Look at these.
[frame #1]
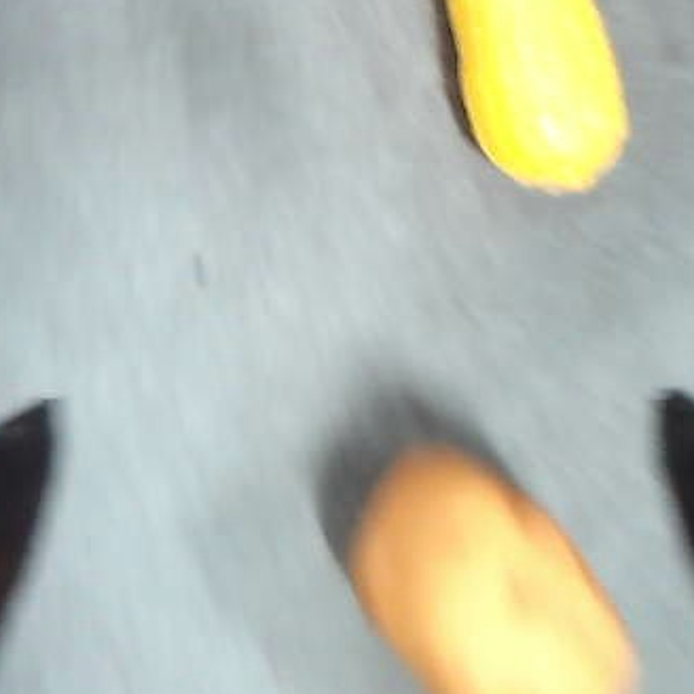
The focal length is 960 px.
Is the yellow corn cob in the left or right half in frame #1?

right

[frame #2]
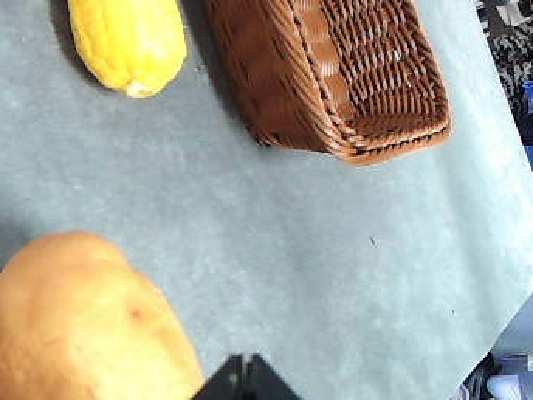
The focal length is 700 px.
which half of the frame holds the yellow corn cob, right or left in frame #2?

left

